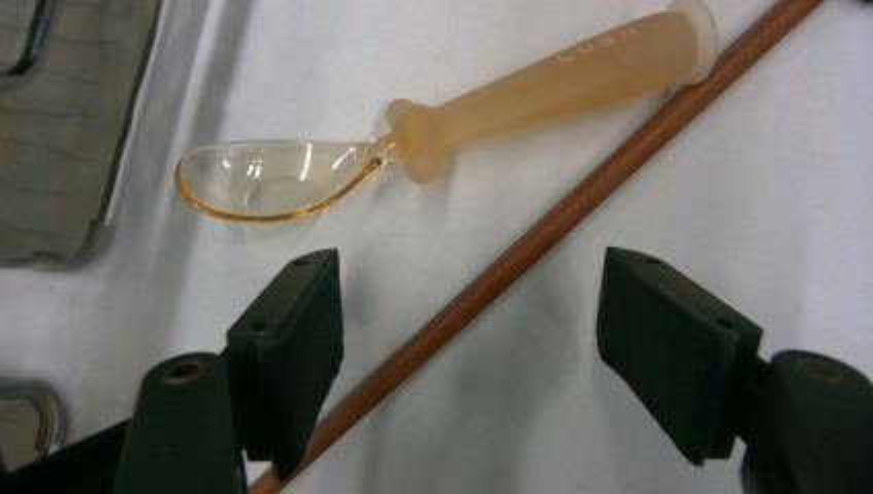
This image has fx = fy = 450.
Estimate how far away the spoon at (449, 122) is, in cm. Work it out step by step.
Real size ≈ 14.6 cm
Endpoints: (190, 203), (715, 41)
Apparent size = √((715 - 190)² + (203 - 41)²) = 549 px
Depth = focal length · real size / apparent size = 450 · 14.6 / 549 = 12.0 cm
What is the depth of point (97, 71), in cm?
10.3
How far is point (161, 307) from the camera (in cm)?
11.4
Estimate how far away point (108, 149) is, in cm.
11.1
